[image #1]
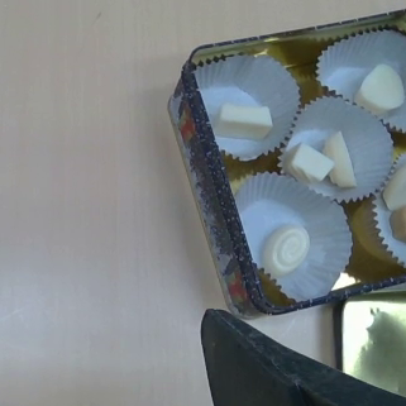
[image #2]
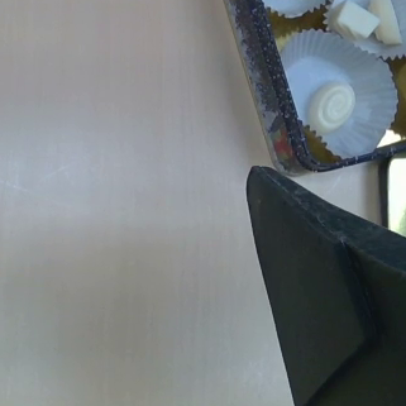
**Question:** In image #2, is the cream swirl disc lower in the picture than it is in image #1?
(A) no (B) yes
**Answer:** (A)

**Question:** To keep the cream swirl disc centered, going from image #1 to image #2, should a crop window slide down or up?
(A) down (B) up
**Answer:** (B)

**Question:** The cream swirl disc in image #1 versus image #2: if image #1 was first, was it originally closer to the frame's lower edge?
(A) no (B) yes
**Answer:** (B)

